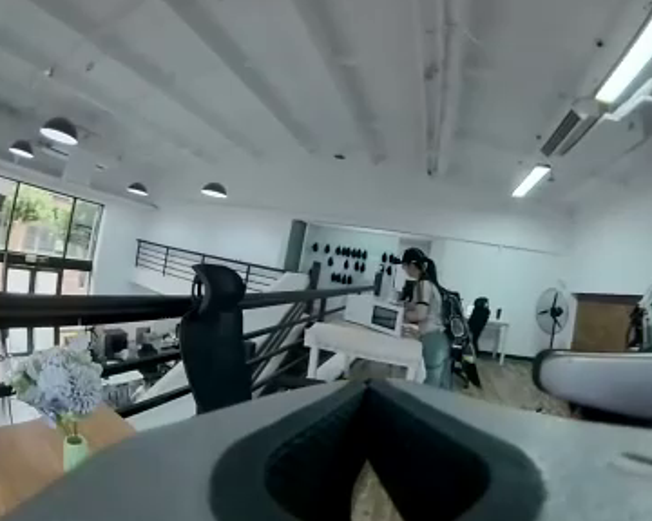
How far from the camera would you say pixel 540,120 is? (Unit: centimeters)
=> 252.3 centimeters.
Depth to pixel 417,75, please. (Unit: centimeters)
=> 274.0 centimeters.
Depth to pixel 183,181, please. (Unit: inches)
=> Somewhere near 267.0 inches.
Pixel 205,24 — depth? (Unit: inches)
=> 99.9 inches, roughly.
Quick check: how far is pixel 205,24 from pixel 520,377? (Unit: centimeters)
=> Around 645.9 centimeters, point to point.
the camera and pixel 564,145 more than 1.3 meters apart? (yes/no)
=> yes
